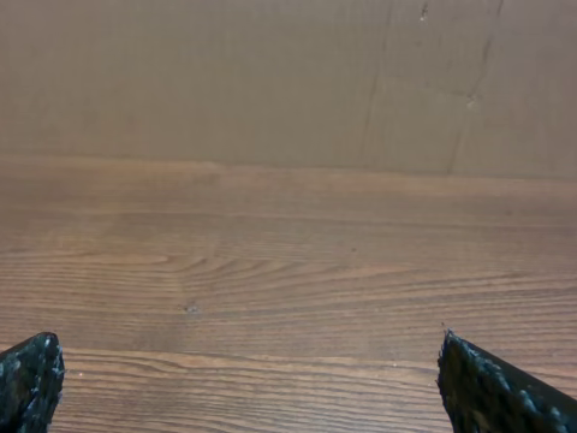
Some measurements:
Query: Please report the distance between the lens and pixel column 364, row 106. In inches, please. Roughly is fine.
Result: Its depth is about 23in.
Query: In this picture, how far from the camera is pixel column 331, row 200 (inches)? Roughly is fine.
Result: The camera is 21in from pixel column 331, row 200.
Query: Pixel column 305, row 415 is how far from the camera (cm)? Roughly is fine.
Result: Looks like 26cm.
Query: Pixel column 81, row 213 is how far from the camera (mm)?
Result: Somewhere near 448mm.
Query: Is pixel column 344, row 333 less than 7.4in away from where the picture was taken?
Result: No
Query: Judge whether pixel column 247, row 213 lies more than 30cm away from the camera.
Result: Yes
